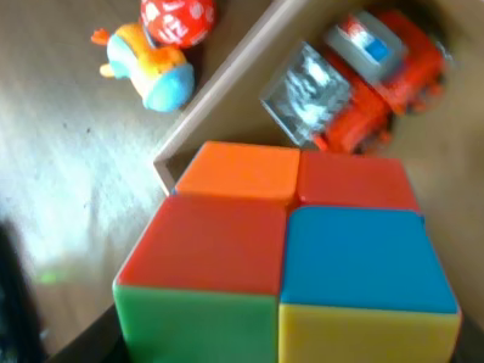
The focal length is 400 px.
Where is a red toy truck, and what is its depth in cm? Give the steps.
Location: (371, 76)
Edges: (293, 139), (418, 27)
Apparent span = sqrt((418 - 293)**2 + (139 - 27)**2) = 168 px
True span ~ 10.1 cm
Distance from the camera = focal length * true span / apparent span = 400 * 10.1 / 168 = 24.0 cm
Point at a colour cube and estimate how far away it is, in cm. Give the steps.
Location: (282, 271)
Edges: (131, 252), (434, 252)
Apparent span = 434 - 131 = 303 px
True span ~ 5.3 cm
Distance from the camera = focal length * true span / apparent span = 400 * 5.3 / 303 = 7.0 cm
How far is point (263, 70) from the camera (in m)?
0.245
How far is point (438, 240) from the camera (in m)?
0.250
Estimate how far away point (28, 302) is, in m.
0.460
